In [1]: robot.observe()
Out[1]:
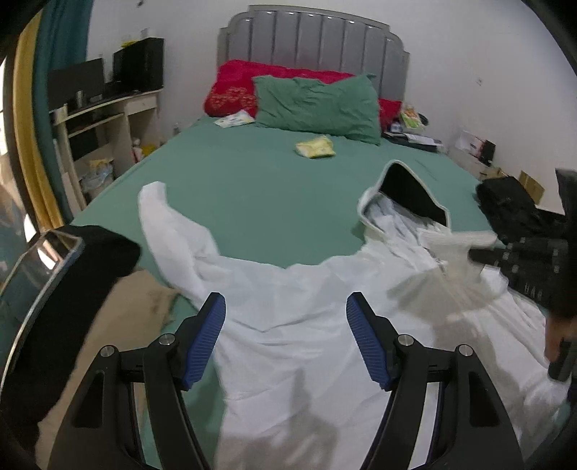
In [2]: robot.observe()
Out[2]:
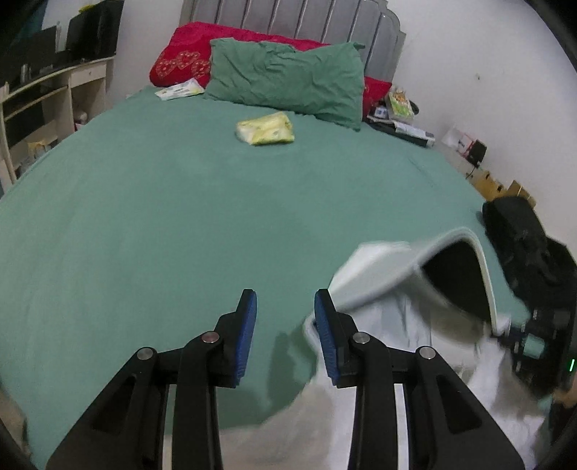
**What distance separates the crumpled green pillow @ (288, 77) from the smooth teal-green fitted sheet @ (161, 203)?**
664 millimeters

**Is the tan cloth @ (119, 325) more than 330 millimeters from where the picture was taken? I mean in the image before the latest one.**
no

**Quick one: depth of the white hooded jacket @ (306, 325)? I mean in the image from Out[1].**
220 millimeters

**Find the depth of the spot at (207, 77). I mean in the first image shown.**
1284 millimeters

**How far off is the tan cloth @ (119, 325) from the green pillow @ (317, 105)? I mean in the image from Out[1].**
1060 millimeters

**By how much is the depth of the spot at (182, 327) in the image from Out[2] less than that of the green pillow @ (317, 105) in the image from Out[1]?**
747 millimeters

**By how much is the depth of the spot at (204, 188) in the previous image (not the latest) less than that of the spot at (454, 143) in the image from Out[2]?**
1032 millimeters

